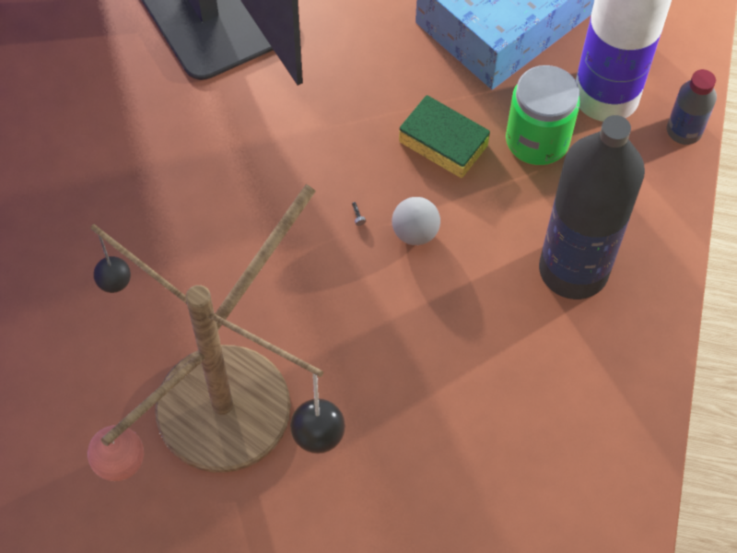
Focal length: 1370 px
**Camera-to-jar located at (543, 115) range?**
1.67 meters

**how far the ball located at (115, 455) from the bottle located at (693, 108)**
0.84 meters

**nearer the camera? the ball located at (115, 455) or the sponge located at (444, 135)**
the ball

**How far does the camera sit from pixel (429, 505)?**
1.55 meters

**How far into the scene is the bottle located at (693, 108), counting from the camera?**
1.71 meters

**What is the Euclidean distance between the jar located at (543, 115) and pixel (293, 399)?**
0.46 meters

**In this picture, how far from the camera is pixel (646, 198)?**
1.74 meters

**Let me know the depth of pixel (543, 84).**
1.69 meters

